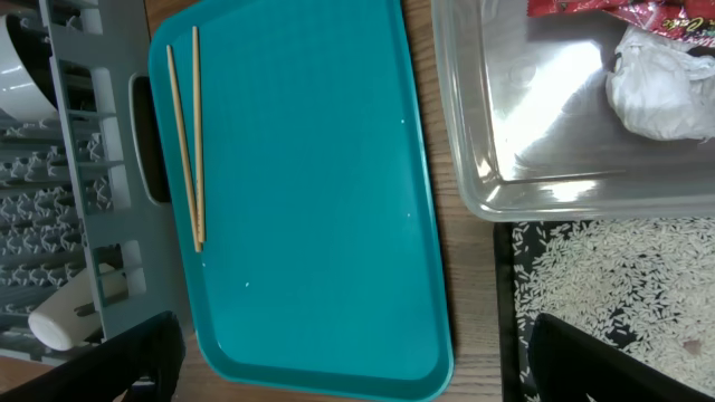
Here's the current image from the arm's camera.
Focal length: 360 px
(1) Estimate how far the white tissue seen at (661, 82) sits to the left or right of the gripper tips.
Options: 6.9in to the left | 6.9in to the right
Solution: 6.9in to the right
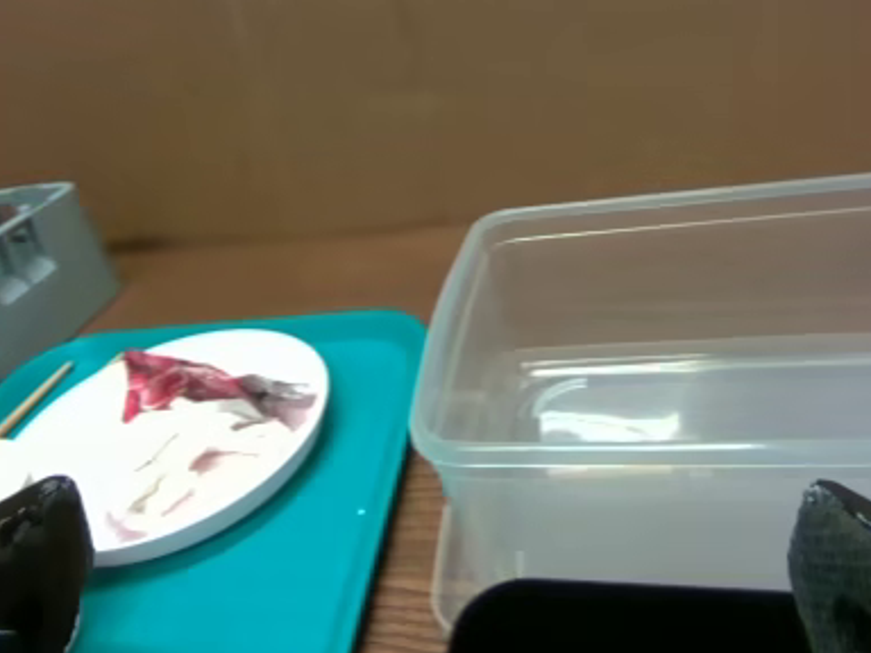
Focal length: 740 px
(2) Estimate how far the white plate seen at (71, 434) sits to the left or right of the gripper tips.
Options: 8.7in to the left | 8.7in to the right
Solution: 8.7in to the left
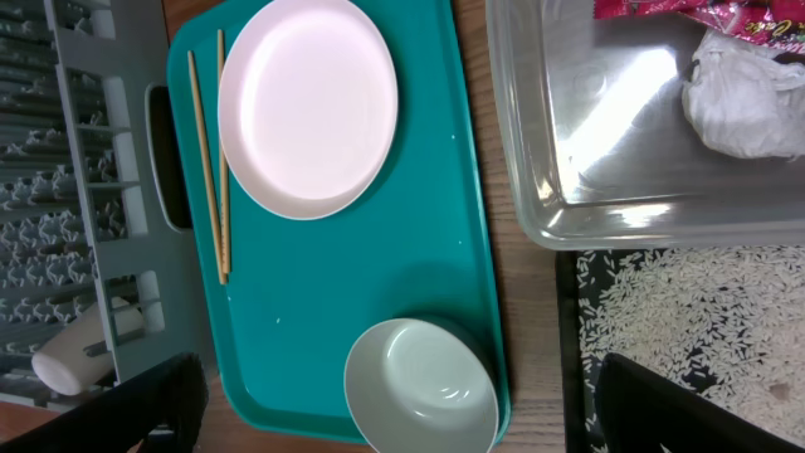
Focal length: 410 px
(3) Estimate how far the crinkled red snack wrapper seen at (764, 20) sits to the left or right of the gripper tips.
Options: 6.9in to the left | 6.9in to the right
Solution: 6.9in to the right
